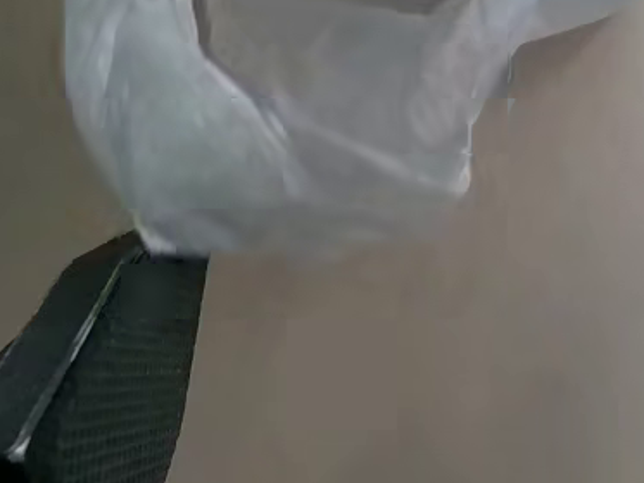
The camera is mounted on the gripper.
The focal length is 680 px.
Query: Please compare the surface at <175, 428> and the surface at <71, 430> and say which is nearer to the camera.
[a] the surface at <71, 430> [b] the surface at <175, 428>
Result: a
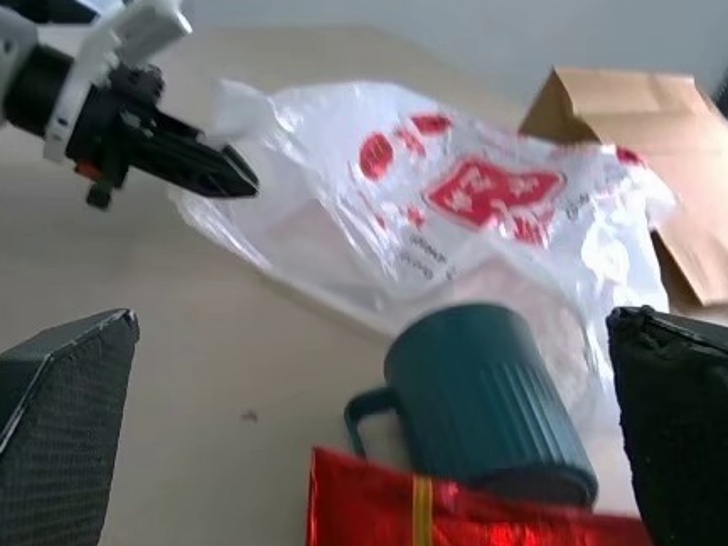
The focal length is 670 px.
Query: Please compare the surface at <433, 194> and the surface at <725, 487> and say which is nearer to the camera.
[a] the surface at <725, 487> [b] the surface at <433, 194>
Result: a
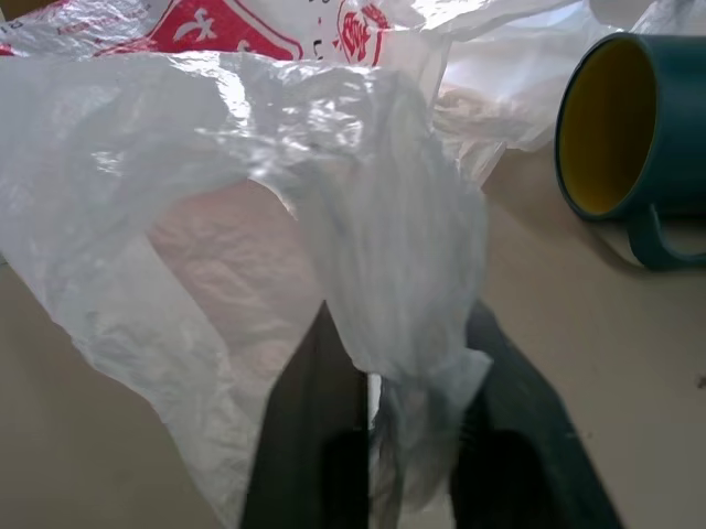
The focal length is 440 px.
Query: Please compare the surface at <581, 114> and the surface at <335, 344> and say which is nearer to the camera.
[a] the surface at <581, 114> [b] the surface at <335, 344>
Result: b
